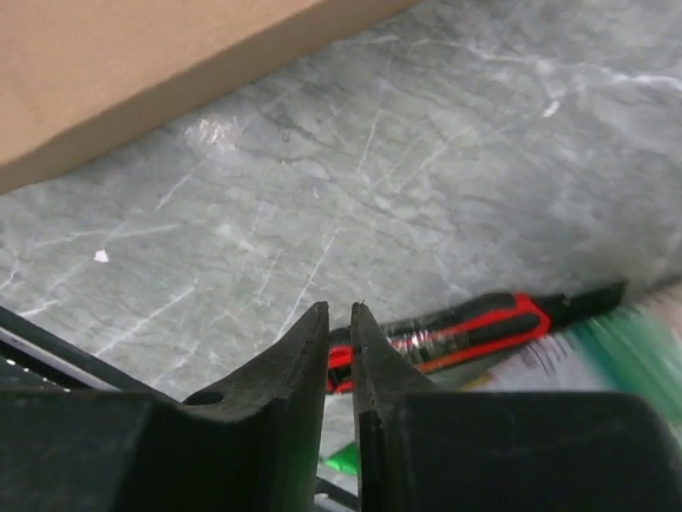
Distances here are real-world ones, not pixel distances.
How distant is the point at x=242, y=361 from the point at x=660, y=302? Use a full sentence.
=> A straight line from the point at x=660, y=302 to the point at x=242, y=361 would be 0.236 m long.
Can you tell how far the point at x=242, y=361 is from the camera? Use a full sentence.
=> Looking through the camera, the point at x=242, y=361 is about 0.299 m away.
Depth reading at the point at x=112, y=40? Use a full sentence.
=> Measured from the camera, the point at x=112, y=40 is 0.135 m away.
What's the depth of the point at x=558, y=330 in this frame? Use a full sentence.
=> From where the picture was taken, the point at x=558, y=330 is about 0.249 m away.
